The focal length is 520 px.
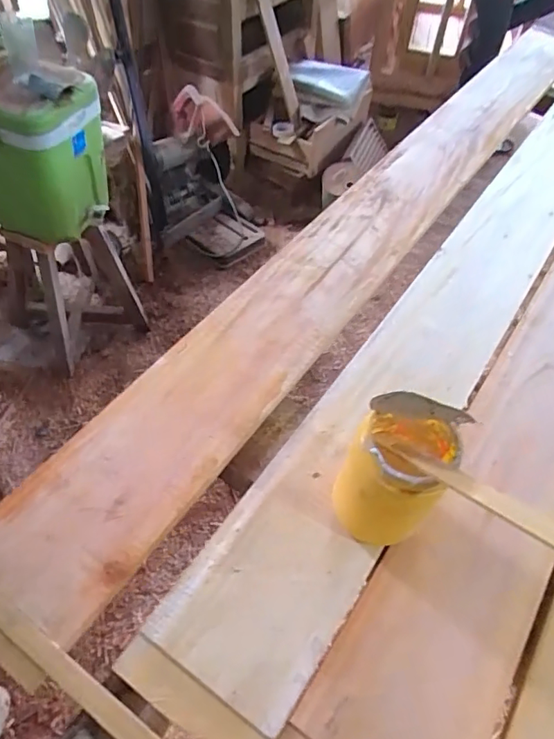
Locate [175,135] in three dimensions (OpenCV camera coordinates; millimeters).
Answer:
(-361, -826, 1869)

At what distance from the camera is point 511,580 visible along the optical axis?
539mm

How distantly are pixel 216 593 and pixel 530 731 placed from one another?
0.308m

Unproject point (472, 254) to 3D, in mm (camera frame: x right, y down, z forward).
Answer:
(314, -184, 852)

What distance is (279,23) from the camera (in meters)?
2.028

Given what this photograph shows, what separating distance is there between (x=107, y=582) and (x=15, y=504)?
129 mm

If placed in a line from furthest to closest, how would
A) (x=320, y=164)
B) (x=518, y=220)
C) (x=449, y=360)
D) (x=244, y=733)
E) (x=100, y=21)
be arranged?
1. (x=320, y=164)
2. (x=100, y=21)
3. (x=518, y=220)
4. (x=449, y=360)
5. (x=244, y=733)

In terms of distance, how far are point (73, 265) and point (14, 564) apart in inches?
60.86

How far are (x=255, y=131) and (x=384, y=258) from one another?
1.564 m

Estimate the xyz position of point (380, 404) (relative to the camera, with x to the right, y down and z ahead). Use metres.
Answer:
(0.088, 0.031, 0.446)

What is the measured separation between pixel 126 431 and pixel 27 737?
3.043 ft

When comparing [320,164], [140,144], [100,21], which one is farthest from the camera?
[320,164]

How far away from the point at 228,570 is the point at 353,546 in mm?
131

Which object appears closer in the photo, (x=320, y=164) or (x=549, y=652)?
(x=549, y=652)

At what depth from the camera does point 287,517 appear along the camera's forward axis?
0.556m

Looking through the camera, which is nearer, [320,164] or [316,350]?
[316,350]

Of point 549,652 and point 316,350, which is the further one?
point 316,350

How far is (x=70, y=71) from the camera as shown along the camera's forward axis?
3.997ft

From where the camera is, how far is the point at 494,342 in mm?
726

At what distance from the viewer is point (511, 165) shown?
103.2 cm

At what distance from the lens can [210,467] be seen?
578 mm

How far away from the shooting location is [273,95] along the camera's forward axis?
2251mm

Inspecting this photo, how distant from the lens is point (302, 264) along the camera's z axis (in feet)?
2.577
